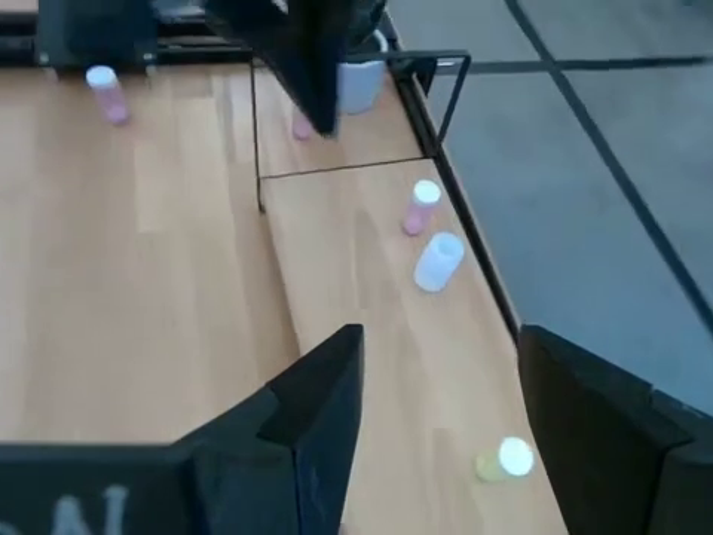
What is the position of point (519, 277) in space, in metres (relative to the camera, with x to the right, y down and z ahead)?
(0.554, 0.032, 1.592)

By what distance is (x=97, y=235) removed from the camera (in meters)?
0.500

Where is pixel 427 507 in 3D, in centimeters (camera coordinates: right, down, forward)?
(5.6, 18.9, 37.4)

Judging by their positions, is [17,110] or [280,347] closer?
[280,347]

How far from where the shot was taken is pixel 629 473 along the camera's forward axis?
0.062 meters

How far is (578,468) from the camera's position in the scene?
0.249ft

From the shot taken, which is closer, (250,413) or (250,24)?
(250,413)

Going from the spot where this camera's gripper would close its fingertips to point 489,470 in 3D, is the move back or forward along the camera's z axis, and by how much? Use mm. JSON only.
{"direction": "forward", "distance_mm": 275}

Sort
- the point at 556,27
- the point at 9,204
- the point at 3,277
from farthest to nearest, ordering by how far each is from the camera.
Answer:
the point at 556,27
the point at 9,204
the point at 3,277

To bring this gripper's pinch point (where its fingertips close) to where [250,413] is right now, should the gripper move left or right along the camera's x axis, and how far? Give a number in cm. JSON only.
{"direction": "left", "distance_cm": 3.3}

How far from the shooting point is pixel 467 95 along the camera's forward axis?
1.992 meters

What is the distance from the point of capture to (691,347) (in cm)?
156.3

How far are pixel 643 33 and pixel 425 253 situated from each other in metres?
2.827

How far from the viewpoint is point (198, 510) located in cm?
3.6

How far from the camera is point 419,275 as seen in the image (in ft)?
1.512

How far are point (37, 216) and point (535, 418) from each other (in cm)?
54.7

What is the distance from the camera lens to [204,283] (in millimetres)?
491

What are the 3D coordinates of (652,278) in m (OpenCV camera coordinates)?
(1.095, 0.041, 1.682)

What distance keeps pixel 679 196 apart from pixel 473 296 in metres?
1.935

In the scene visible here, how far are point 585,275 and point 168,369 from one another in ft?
5.082

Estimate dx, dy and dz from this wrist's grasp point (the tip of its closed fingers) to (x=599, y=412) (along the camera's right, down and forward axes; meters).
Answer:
(0.018, 0.005, -0.039)

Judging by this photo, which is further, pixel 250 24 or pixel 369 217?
pixel 369 217

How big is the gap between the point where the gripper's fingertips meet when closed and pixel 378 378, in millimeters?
322

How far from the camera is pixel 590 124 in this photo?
2041 millimetres

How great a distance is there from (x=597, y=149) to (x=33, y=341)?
6.880 ft

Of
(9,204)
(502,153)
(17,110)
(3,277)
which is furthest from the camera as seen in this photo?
(502,153)

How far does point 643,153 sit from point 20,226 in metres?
2.251
